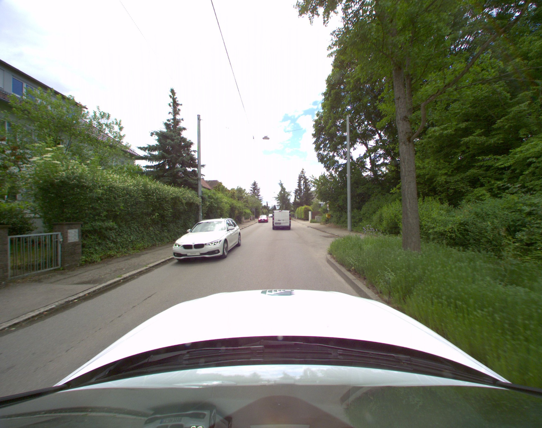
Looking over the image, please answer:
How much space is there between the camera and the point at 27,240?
5058mm

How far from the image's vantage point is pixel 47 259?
20.8ft

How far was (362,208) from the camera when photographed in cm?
1618

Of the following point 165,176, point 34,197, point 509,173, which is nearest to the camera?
point 34,197

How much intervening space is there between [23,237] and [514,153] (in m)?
15.2

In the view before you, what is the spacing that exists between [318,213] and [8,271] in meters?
40.2

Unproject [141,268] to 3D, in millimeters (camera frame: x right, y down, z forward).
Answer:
(-4111, 1691, 6240)

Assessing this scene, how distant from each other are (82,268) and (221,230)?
14.4 feet

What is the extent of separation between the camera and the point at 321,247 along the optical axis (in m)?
8.99

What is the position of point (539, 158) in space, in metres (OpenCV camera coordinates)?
(8.81, -1.79, 6.76)

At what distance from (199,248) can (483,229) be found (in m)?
9.14

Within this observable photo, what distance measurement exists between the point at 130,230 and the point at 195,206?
21.1 feet

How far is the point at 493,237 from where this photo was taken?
579cm

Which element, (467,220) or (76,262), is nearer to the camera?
(76,262)

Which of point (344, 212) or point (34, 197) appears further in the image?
point (344, 212)

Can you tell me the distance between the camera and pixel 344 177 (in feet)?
73.1

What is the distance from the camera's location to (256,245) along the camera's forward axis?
10141 mm

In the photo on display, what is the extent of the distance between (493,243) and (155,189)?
12.7m

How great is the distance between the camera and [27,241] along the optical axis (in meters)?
5.08

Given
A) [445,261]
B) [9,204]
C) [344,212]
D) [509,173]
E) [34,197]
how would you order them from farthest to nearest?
[344,212] > [509,173] > [34,197] > [9,204] > [445,261]

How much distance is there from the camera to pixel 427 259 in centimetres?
337

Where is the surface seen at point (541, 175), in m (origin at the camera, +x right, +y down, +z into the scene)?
(9.14, -1.25, 6.96)

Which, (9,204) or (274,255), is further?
(274,255)
